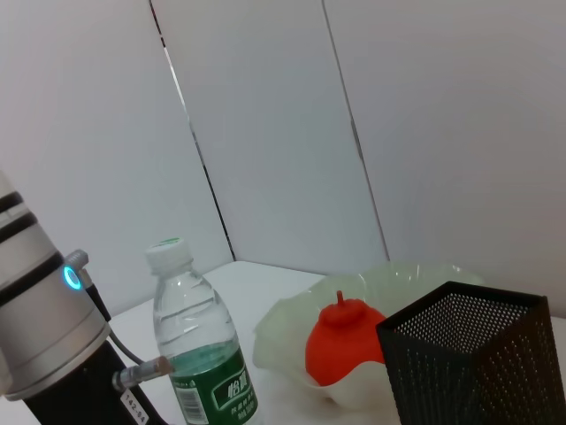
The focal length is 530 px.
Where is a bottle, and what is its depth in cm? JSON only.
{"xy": [199, 354], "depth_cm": 40.3}
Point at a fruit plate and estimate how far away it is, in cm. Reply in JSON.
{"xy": [283, 318], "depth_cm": 54.1}
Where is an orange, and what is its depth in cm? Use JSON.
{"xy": [340, 342], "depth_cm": 45.1}
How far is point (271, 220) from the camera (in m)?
0.845
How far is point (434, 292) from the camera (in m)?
0.356
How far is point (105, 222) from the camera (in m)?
0.873
